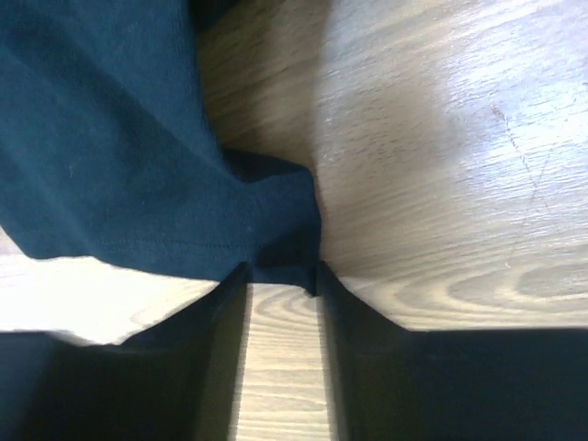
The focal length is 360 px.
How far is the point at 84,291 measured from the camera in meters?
0.208

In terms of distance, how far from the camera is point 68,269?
0.201 metres

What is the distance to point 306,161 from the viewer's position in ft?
0.419

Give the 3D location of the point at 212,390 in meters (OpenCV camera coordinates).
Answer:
(-0.018, 0.036, 0.078)

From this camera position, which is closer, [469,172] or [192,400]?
[192,400]

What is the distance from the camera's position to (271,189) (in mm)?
131

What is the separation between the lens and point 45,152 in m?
0.140

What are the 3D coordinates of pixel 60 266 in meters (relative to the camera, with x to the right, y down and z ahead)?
(-0.132, 0.025, 0.202)

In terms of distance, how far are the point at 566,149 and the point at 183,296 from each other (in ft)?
0.552

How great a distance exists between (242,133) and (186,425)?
0.093 m

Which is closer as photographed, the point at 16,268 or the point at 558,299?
the point at 558,299

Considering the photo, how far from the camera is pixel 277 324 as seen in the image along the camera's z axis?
0.582 feet

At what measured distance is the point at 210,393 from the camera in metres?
0.077

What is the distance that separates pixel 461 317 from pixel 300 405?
112 mm

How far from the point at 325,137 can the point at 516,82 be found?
0.185ft

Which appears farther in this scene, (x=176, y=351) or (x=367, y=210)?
(x=367, y=210)

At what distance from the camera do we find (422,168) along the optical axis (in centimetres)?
11.8

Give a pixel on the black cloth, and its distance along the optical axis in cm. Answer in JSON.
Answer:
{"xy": [119, 156], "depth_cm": 13.3}
